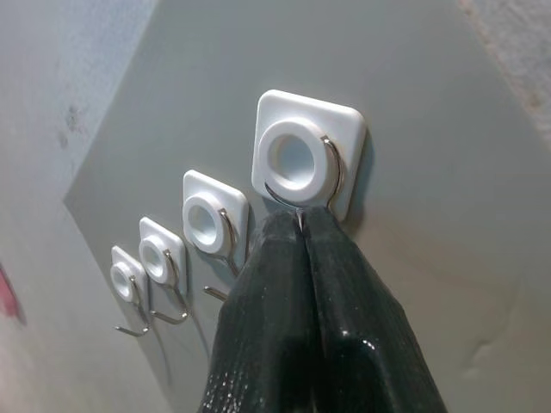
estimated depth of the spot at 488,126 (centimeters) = 9.3
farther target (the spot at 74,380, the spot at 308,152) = spot at 74,380
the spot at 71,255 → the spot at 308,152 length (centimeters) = 31.0
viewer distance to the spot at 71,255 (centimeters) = 33.9
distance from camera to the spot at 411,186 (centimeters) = 10.9
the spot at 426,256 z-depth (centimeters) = 11.2
